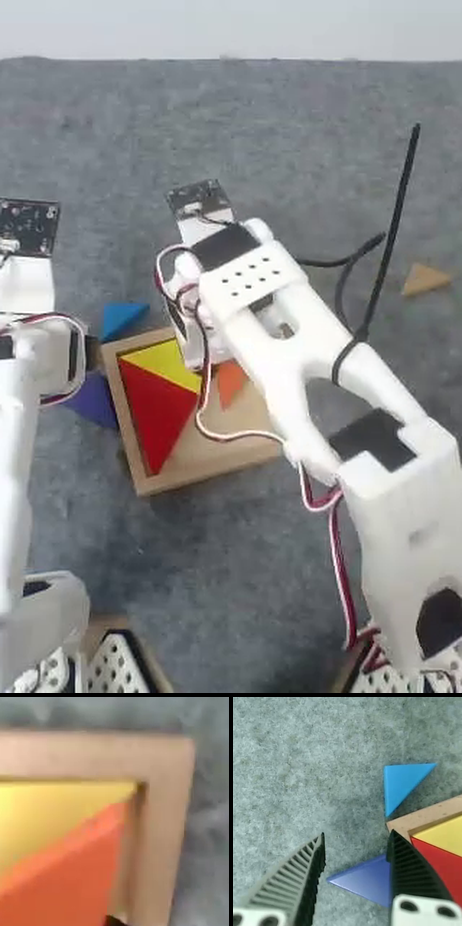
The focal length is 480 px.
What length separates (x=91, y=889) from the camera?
0.110 metres

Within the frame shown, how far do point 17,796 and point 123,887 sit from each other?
0.128 ft

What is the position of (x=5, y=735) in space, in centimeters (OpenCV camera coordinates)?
(-2.5, -1.8, 11.2)

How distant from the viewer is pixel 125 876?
13.1cm

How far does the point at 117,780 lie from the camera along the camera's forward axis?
0.391 feet

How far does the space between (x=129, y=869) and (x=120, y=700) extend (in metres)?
0.044

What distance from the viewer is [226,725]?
0.413ft

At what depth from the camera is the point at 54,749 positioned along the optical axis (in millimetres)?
114

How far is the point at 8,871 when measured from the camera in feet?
0.402

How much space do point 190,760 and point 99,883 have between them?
0.120 feet

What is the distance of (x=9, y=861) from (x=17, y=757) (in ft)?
0.090

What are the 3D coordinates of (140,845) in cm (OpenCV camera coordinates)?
(0.7, 0.9, 12.5)

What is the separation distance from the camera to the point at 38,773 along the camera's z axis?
11.6 centimetres

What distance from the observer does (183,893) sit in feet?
0.456

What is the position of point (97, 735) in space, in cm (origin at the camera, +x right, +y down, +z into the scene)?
(-0.4, -1.8, 11.6)

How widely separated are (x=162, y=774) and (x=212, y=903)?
0.044 metres

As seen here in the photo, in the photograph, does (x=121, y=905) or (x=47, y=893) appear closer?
(x=47, y=893)

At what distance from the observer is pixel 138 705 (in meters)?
0.123
